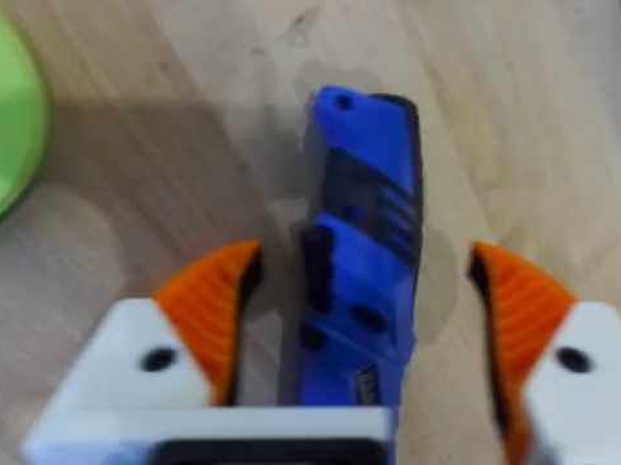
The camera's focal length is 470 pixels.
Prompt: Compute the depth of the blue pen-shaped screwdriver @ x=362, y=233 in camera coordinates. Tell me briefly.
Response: Maybe 20.2 centimetres.

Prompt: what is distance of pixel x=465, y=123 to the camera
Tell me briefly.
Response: About 23.3 centimetres.

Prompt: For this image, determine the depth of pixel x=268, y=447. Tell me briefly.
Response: About 9.8 centimetres from the camera.

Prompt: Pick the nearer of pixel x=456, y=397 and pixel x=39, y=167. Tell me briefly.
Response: Pixel x=39, y=167.

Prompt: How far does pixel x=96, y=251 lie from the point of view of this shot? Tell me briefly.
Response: Its depth is about 18.7 centimetres.

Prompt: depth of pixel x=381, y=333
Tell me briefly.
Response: It's 20.6 centimetres away.

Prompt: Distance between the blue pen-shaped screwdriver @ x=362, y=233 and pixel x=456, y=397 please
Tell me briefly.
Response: Straight line: 14.0 centimetres.

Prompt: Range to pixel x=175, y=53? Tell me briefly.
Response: Depth: 17.8 centimetres.

